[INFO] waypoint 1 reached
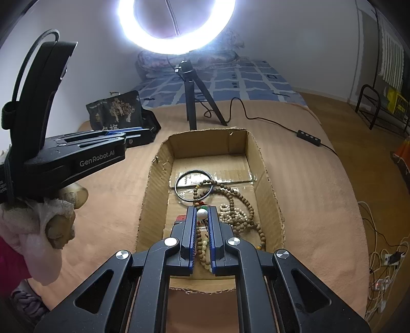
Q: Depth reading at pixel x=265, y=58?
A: 111.7 cm
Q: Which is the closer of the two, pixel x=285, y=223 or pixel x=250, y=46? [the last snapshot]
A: Pixel x=285, y=223
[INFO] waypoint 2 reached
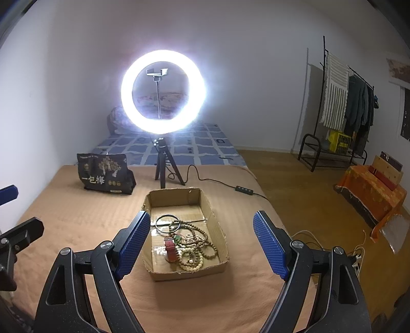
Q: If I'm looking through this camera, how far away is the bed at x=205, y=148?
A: 97.1 cm
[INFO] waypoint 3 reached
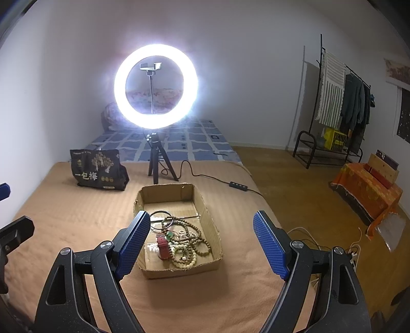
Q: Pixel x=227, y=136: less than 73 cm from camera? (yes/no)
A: No
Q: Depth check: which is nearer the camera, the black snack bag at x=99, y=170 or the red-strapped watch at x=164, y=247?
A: The red-strapped watch
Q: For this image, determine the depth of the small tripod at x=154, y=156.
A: 48.9 cm
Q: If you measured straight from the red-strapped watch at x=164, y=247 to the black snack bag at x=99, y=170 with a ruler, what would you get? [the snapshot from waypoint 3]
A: 37.6 cm
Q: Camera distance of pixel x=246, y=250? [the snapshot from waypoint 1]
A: 6.7 cm
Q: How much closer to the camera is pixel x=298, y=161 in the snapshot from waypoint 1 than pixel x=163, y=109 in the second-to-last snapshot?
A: 82.6 cm
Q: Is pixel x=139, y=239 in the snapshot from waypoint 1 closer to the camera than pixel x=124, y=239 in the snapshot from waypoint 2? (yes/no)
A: No
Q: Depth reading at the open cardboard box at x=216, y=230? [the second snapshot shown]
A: 35.2 cm
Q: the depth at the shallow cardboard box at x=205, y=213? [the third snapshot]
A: 38.1 cm
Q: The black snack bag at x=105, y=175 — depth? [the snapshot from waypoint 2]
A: 48.6 cm
